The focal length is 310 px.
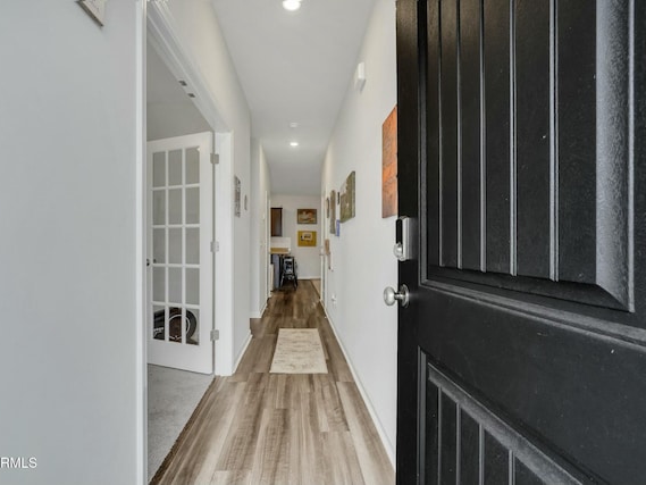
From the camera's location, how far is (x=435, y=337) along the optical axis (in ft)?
2.36

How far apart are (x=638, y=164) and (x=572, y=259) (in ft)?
0.42

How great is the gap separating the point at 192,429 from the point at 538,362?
1861 mm

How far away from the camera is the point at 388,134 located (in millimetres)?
1567

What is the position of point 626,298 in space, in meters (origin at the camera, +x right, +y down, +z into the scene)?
(0.34, 0.06, 0.36)

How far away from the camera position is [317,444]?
162cm

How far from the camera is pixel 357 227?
7.94 feet

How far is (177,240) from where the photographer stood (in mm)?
2543

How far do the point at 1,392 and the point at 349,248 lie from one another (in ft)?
7.81

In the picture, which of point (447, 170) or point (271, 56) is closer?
point (447, 170)

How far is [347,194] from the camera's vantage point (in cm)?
277

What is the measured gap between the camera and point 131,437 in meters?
1.05

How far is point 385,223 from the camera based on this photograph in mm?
1655

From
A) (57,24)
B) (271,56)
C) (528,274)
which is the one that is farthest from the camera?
(271,56)

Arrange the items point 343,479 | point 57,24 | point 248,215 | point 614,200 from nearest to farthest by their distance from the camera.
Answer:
1. point 614,200
2. point 57,24
3. point 343,479
4. point 248,215

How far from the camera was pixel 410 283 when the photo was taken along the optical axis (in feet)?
2.80

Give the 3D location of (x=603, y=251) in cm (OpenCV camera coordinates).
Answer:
(34, 1, 38)

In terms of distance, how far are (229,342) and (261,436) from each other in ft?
3.03

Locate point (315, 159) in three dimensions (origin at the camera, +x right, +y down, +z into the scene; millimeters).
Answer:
(-155, -1483, 5494)

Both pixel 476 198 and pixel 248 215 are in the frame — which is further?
pixel 248 215

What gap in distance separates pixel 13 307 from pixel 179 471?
3.94ft

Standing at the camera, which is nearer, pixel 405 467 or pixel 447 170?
pixel 447 170

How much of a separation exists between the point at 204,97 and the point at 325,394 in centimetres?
214
